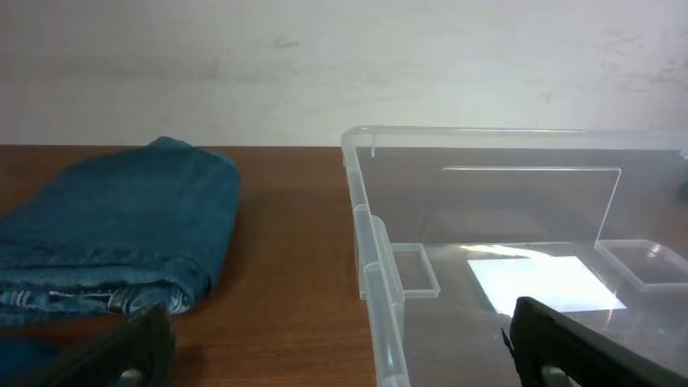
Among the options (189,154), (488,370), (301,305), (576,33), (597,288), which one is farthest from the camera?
(576,33)

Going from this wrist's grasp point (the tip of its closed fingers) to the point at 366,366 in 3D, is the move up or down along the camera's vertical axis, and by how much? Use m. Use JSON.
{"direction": "down", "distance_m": 0.098}

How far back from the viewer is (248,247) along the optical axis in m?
0.382

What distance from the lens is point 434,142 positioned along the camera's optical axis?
34.0 centimetres

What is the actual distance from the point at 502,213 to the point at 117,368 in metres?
0.385

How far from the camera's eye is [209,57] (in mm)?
542

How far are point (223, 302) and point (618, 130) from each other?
2.458 ft

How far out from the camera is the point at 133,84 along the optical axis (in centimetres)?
55.4

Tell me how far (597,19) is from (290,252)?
0.599m

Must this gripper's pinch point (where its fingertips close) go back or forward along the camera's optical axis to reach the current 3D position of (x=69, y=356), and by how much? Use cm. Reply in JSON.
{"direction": "back", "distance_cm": 3.1}

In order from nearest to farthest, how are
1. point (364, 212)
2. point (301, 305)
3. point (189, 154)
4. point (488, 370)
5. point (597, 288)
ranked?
point (364, 212), point (488, 370), point (301, 305), point (597, 288), point (189, 154)

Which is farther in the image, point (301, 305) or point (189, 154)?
point (189, 154)

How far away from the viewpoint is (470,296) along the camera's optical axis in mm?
332

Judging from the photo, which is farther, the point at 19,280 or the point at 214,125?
the point at 214,125

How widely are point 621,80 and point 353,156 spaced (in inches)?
23.80

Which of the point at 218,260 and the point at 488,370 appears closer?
the point at 488,370

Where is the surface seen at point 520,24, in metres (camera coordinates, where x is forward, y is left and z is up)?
(0.546, -0.278, 0.269)

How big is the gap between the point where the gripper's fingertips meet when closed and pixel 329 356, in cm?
20.0

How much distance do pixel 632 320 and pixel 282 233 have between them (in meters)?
0.353

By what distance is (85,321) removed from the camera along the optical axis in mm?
288

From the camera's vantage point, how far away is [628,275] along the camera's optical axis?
36.4cm

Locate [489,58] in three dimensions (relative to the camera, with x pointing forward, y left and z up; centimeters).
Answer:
(57.2, -23.8, 22.4)

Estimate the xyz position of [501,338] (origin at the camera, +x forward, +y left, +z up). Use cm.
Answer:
(29.2, -13.2, -12.1)

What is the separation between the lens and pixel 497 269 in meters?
0.364

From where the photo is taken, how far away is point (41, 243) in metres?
0.305

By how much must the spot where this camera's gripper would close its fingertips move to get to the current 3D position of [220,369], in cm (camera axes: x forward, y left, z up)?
(16.4, 9.2, -9.7)

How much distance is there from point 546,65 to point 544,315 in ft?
2.070
